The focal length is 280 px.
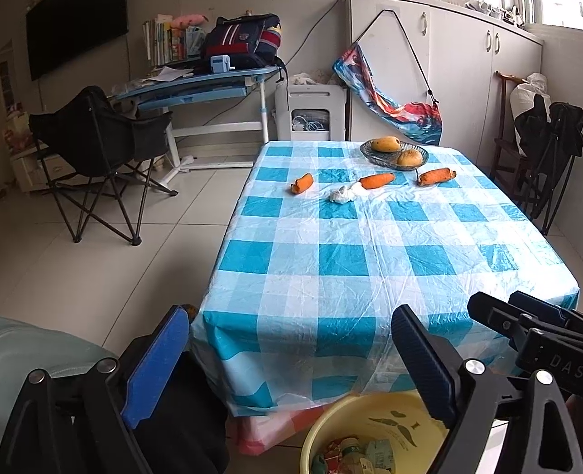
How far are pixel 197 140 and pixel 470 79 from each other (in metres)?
1.65

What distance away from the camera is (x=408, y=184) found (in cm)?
45.1

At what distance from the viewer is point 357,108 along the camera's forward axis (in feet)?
4.08

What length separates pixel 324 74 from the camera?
1307 millimetres

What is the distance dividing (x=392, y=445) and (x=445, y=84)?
1.48 meters

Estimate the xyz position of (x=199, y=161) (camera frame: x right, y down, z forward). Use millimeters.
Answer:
(-574, -471, 1638)

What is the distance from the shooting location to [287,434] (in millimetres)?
335

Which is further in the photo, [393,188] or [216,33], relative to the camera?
[216,33]

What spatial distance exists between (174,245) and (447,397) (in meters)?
1.08

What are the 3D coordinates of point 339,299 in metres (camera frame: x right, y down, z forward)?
(0.046, 0.060, 0.259)

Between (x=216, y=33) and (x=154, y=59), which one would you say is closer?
(x=216, y=33)

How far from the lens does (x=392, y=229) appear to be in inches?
13.78

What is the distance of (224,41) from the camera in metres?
0.94

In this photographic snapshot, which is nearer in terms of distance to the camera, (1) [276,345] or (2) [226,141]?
(1) [276,345]

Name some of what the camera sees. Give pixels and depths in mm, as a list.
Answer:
- blue desk (199, 83): 1058 mm
- blue-checked table (380, 255): 310 mm
- black folding chair (108, 142): 798 mm
- yellow basin (398, 413): 356 mm
- crumpled white tissue (344, 194): 395 mm

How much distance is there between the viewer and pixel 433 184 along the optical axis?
451 millimetres

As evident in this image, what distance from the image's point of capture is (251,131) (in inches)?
60.61

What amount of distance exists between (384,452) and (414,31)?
154.2 cm
